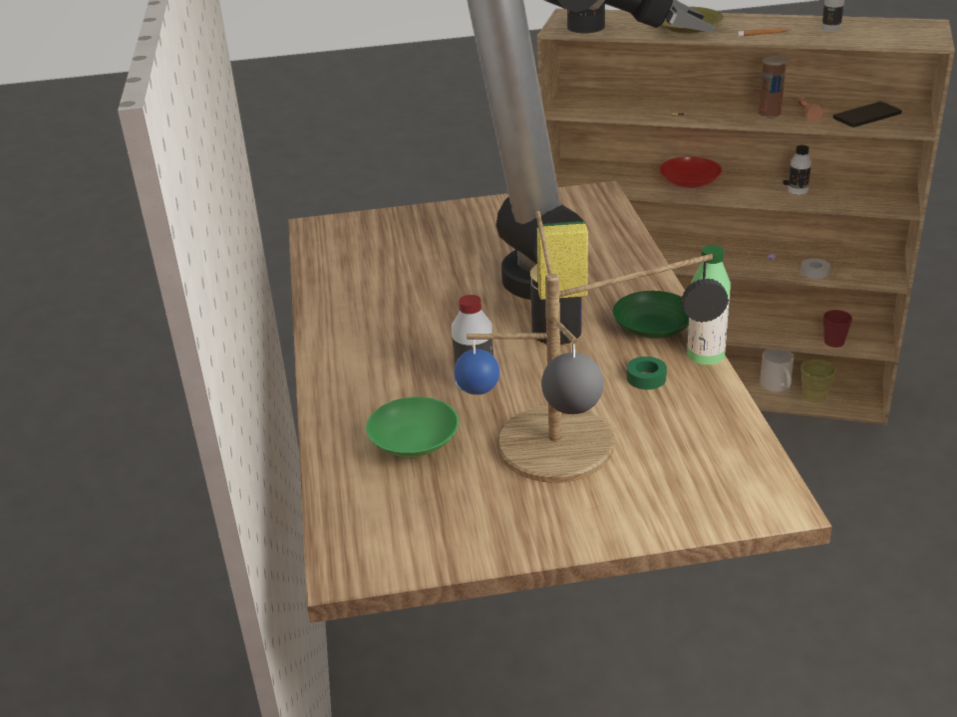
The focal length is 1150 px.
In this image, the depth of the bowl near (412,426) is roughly 154 centimeters.
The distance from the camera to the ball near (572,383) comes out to 120 centimeters.
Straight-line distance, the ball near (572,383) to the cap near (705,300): 26 centimeters.
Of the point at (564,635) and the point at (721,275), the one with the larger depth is the point at (564,635).
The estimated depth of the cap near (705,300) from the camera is 137 centimeters.
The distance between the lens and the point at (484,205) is 209 centimeters.
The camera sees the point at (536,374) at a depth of 163 centimeters.
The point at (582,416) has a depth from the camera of 152 centimeters.
